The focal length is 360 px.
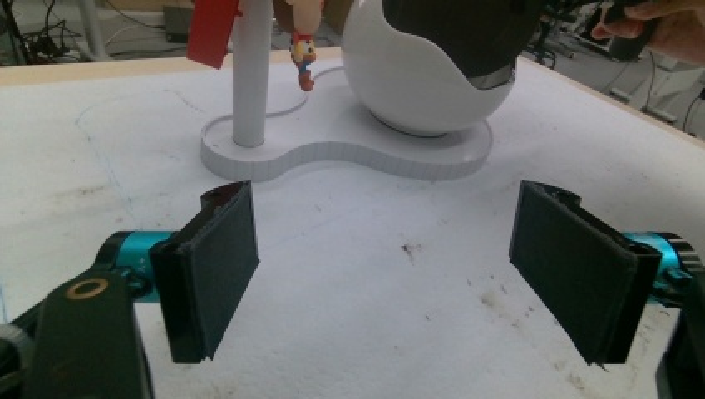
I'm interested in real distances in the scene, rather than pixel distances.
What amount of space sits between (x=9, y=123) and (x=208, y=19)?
158mm

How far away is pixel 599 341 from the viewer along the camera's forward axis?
0.072m

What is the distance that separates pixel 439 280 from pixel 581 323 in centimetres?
12.3

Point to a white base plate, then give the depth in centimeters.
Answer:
(350, 150), 26.2 centimeters

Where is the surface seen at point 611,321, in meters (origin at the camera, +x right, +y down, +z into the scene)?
(0.050, 0.024, 0.069)

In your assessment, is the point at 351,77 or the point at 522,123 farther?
the point at 522,123

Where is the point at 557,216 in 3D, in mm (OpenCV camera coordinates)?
(49, 4, 85)

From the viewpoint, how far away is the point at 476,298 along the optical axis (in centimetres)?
19.5

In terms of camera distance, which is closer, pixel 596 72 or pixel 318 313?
pixel 318 313

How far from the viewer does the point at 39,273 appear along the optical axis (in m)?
0.153

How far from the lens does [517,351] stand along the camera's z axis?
0.176 metres

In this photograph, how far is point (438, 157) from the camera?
27.3 cm

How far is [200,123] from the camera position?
0.862 feet

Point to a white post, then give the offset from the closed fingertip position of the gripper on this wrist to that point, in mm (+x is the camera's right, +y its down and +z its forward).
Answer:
[250, 75], offset (-67, -77, 89)

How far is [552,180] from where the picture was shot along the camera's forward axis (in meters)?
0.314

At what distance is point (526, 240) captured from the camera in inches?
3.87

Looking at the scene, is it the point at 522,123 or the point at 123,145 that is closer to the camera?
the point at 123,145

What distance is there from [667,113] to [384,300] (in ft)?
9.610

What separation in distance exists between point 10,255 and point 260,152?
12.8cm
